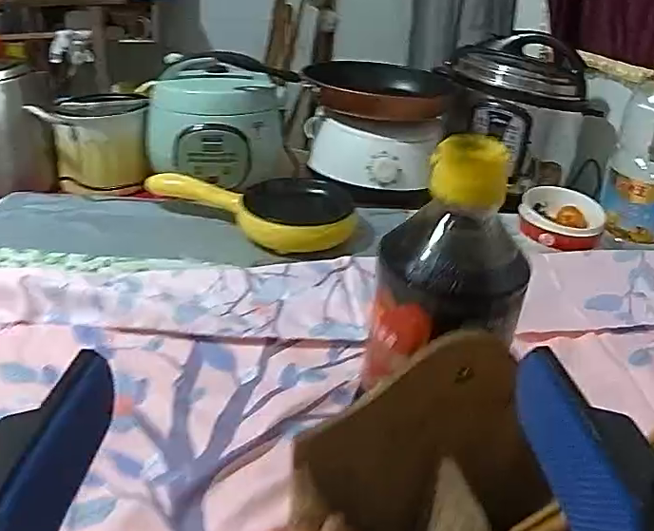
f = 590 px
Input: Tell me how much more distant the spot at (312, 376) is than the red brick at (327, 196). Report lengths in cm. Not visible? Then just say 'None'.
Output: None
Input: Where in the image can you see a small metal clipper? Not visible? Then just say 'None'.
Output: None
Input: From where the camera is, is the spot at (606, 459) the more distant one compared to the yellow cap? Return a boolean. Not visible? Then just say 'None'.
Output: false
